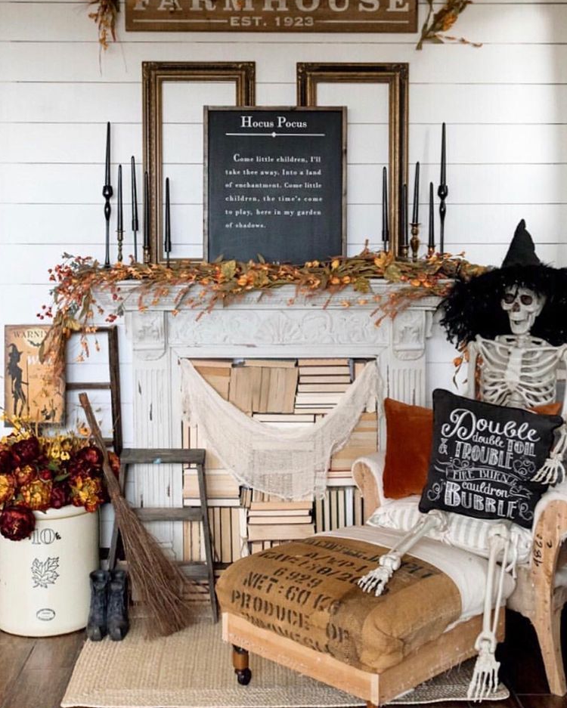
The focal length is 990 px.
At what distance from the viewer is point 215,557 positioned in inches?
156

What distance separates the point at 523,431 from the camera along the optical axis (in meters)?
3.15

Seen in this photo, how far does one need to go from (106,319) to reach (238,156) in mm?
822

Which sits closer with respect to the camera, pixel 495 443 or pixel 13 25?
pixel 495 443

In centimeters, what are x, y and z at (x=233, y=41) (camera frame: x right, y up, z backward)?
(-19, 123, -388)

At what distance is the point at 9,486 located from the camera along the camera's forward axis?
351cm

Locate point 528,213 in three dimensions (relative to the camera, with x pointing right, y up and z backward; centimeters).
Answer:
(99, 57, -397)

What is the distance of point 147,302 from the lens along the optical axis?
149 inches

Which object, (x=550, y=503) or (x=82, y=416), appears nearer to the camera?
(x=550, y=503)

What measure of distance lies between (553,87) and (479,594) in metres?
2.08

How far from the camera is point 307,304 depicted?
381cm

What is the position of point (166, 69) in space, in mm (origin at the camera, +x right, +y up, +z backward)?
(-456, 1110, -3863)

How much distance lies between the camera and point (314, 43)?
389 cm

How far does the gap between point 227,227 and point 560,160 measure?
136 centimetres

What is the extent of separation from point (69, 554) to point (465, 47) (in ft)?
8.08

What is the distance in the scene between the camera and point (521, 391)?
346 centimetres

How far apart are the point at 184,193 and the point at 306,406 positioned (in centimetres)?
97

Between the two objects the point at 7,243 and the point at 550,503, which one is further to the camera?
the point at 7,243

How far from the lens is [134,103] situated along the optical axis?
3.89 m

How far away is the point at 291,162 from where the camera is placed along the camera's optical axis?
3890mm

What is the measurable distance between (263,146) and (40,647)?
6.67 ft
